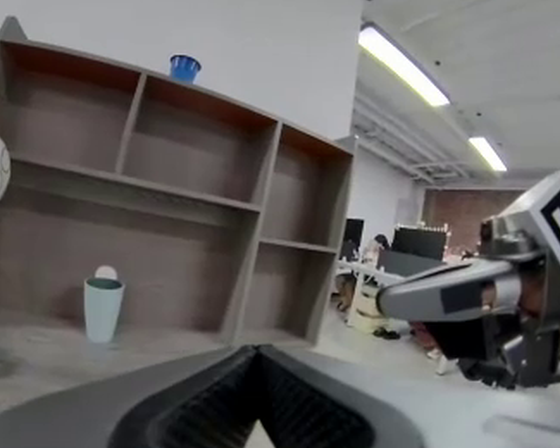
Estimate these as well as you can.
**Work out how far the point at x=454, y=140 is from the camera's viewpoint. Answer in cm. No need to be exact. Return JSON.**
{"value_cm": 358}

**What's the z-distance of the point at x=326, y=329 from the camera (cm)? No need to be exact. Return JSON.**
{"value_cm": 285}

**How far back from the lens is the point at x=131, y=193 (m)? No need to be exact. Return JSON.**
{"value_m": 0.52}

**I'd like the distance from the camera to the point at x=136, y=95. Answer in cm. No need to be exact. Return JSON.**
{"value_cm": 41}

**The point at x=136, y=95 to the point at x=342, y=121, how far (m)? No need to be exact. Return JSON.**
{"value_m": 0.66}

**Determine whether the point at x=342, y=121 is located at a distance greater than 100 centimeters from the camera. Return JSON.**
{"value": false}

